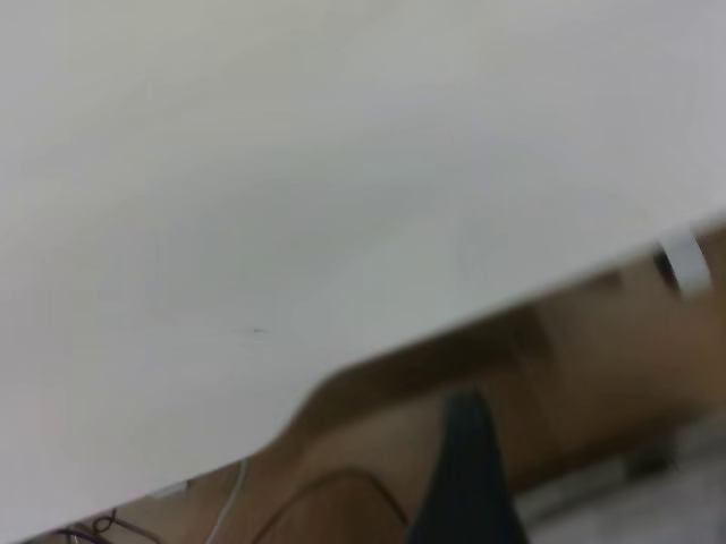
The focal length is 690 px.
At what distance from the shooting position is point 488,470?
0.332 feet

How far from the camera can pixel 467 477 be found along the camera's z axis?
0.10 metres

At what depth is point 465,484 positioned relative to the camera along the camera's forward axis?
0.10m

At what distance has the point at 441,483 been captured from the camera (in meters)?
0.10
